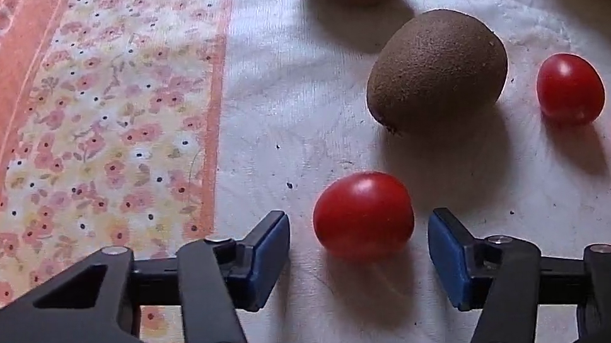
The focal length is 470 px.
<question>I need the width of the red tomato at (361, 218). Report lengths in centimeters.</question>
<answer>3.3cm.</answer>
